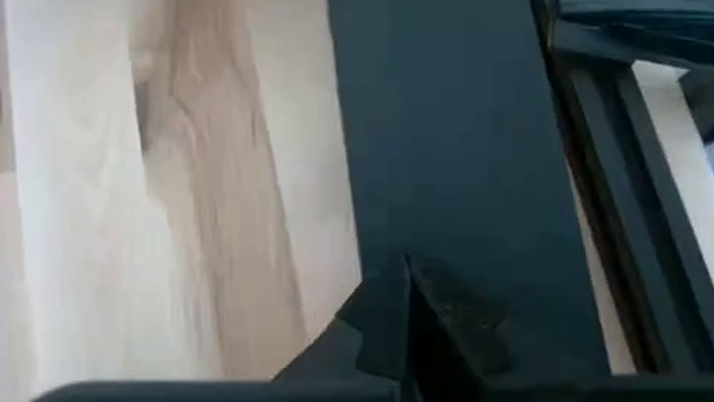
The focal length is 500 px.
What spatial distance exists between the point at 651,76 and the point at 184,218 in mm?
158

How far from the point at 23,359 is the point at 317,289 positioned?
0.095m

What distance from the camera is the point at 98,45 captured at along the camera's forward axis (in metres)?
0.178

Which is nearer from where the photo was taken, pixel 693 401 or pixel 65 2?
pixel 693 401

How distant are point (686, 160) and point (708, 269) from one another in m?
0.034

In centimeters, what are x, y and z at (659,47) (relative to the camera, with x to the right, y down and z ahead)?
(9.1, -4.6, 14.7)

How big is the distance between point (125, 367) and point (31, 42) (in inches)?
4.74

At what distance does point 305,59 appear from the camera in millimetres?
173

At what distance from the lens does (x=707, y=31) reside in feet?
0.459

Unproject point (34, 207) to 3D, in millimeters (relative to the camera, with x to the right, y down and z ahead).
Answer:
(-108, 2, 168)

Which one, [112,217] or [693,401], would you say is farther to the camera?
[112,217]

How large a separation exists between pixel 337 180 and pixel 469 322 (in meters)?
0.097

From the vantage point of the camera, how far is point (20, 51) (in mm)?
179

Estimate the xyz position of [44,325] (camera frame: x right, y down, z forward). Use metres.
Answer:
(-0.099, 0.039, 0.160)

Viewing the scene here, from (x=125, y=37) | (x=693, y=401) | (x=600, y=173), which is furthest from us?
(x=125, y=37)

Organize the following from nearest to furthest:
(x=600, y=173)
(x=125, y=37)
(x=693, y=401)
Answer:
(x=693, y=401), (x=600, y=173), (x=125, y=37)

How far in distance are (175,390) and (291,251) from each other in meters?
0.125

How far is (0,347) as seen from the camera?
0.159m

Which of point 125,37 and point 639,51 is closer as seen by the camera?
point 639,51

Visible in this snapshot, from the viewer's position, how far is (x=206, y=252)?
16.2 centimetres

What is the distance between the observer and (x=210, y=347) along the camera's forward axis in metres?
0.156

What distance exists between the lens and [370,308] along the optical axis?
0.076 metres

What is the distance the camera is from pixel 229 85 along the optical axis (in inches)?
6.80
